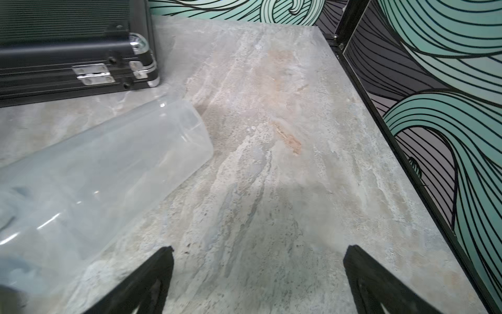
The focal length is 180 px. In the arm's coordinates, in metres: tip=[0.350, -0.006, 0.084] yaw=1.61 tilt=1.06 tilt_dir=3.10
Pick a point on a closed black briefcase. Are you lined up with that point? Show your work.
Closed black briefcase: pixel (68, 45)
Where the gripper would land if lowered vertically: (243, 266)
Offset right in the picture ~ -0.206 m
Offset up in the picture ~ 0.184 m
Picture right, in the arm's axes = (cos(yaw), sin(yaw)) = (cos(1.61), sin(1.61)) = (-0.039, 0.999)
Picture up, in the arm's axes = (-sin(yaw), cos(yaw)) = (-0.999, -0.039)
Move = offset right * picture right + offset up * picture up = -0.206 * (-0.039, 0.999) + 0.184 * (-0.999, -0.039) = (-0.176, -0.213) m
New position = tip + move = (0.350, -0.006) + (-0.176, -0.213) = (0.174, -0.219) m
Distance to move = sqrt((-0.176)**2 + (-0.213)**2) = 0.276 m
Lined up (within 0.02 m)? 0.276 >= 0.02, so no
